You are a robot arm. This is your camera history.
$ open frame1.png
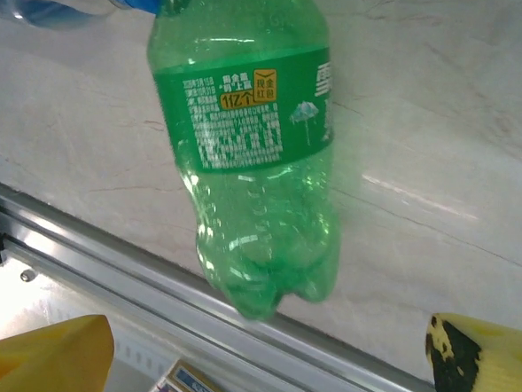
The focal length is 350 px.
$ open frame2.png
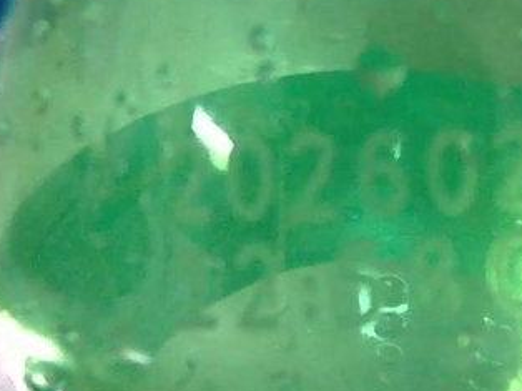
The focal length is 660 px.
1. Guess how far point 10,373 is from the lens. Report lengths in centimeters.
21.5 cm
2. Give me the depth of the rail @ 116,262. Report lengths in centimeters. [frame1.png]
25.5 cm
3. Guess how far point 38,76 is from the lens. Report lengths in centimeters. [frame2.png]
14.0 cm
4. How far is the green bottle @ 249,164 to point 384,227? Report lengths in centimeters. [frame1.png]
8.8 cm
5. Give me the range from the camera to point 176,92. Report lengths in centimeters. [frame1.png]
10.3 cm
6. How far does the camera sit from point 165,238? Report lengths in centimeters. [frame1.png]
22.3 cm
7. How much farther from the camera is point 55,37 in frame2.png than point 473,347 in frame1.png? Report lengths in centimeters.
6.2 cm
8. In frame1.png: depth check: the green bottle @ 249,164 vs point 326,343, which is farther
point 326,343
